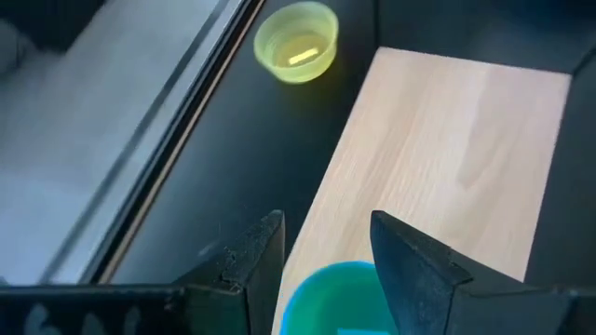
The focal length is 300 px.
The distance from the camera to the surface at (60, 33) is 212 centimetres.
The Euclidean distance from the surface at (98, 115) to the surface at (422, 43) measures 197 centimetres.
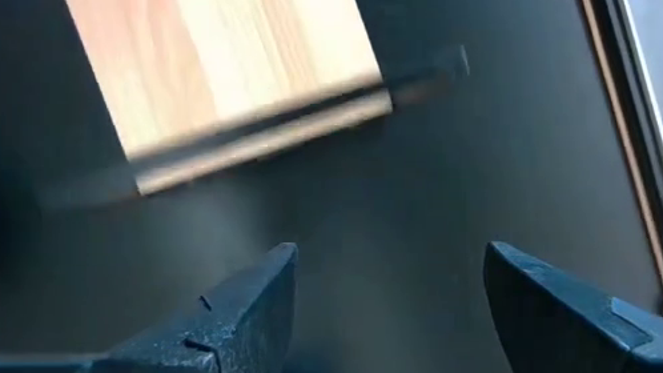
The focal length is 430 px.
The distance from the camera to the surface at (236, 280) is 8 centimetres.
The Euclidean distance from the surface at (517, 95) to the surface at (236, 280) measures 38 centimetres.
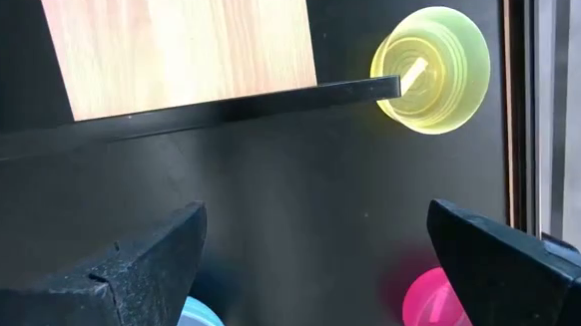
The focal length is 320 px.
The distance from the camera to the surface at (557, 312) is 6 centimetres.
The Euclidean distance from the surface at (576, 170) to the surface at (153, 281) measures 196 centimetres.
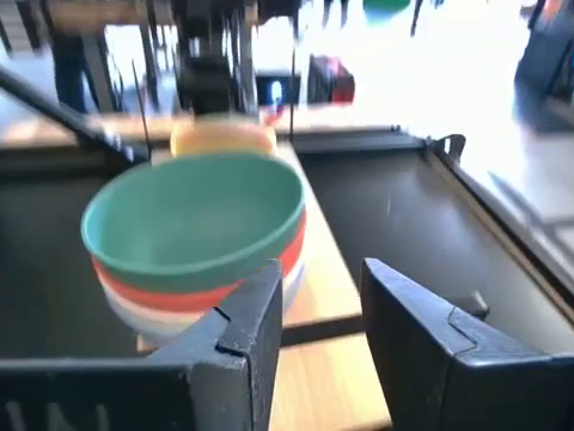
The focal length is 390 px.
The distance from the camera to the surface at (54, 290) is 40 centimetres.
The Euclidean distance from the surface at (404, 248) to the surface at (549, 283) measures 16 centimetres.
